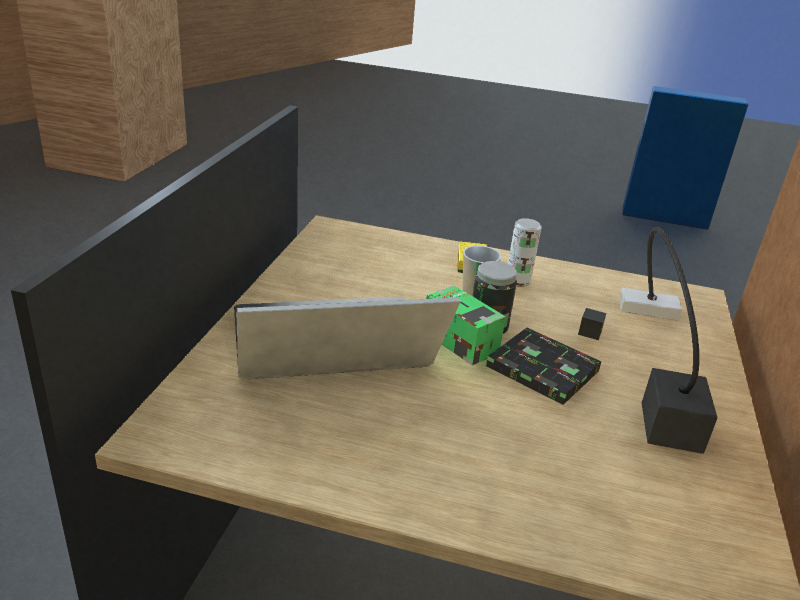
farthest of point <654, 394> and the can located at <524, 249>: the can located at <524, 249>
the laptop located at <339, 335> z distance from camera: 43.6 inches
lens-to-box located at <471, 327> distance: 48.5 inches
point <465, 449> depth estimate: 42.4 inches
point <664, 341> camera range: 54.2 inches
